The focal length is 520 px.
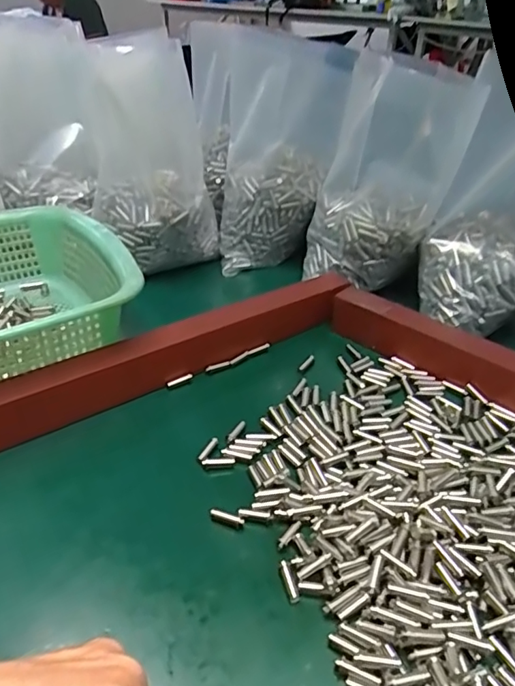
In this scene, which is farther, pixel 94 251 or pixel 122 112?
pixel 122 112

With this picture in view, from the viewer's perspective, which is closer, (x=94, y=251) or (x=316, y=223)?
(x=94, y=251)

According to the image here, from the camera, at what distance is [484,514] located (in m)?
0.298

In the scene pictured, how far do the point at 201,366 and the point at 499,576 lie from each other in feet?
0.823

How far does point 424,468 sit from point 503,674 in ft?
0.398

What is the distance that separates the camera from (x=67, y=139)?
557 mm

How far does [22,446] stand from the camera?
0.356m

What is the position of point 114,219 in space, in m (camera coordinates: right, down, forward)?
(-0.145, -0.125, 0.524)

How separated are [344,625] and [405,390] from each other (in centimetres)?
19.5

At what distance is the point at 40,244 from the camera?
51.0 cm

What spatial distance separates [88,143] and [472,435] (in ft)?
1.576

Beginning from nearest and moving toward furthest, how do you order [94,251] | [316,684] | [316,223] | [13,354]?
[316,684]
[13,354]
[94,251]
[316,223]

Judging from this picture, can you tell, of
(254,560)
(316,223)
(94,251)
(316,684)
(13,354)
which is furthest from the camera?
(316,223)

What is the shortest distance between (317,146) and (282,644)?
462mm

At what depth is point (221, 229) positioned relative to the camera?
1.917 ft

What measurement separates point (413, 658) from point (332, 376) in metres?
0.212

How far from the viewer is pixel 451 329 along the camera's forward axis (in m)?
0.426

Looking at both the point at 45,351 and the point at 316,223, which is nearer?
the point at 45,351

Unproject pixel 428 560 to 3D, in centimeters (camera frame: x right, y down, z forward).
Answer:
(9.1, 11.6, 27.4)

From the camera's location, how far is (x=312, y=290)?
1.514 feet

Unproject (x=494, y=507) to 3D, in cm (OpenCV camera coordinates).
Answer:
(14.1, 9.7, 30.6)

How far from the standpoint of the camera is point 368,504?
0.301 m

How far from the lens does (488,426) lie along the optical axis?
0.368 meters
